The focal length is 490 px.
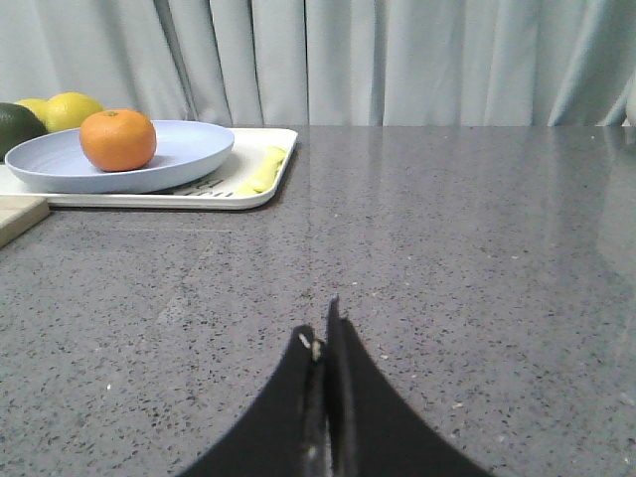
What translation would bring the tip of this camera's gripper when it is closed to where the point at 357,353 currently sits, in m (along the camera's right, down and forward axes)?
(0.005, -0.007, -0.021)

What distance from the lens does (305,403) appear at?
79 mm

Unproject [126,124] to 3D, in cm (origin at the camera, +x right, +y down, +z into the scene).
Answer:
(-18.9, -10.3, 49.6)

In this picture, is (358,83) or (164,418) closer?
(164,418)

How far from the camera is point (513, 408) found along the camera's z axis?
8.65 inches

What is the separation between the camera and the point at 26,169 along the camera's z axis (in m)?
0.495

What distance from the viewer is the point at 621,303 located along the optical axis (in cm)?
29.4

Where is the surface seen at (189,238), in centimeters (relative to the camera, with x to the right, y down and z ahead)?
(-10.0, 0.9, 38.9)

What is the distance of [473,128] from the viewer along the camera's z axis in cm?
70.6

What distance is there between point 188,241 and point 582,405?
0.918ft

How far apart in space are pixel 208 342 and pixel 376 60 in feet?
1.825

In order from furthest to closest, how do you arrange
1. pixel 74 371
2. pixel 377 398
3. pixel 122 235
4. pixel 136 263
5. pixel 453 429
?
pixel 122 235
pixel 136 263
pixel 74 371
pixel 453 429
pixel 377 398

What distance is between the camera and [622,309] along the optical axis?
0.287 m

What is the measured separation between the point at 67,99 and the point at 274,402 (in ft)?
2.073

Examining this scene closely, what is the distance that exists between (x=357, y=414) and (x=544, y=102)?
744mm

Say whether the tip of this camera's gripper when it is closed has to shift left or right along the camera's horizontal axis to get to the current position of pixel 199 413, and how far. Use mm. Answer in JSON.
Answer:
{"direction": "left", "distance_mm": 55}

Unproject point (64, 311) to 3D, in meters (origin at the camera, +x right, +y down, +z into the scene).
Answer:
(-0.152, 0.051, 0.299)

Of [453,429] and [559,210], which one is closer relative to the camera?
[453,429]

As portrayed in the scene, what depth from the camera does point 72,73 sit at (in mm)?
759

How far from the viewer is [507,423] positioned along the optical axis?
21.2 centimetres

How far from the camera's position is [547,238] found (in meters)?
0.377

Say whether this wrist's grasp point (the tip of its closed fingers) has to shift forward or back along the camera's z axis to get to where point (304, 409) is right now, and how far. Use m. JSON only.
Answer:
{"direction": "back", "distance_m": 0.039}

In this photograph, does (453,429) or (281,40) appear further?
(281,40)

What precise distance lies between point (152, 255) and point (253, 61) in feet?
1.516

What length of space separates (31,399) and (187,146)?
0.422 m

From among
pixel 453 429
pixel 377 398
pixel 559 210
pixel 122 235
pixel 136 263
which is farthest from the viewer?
pixel 559 210

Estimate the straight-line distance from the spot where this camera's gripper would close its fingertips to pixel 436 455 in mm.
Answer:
54
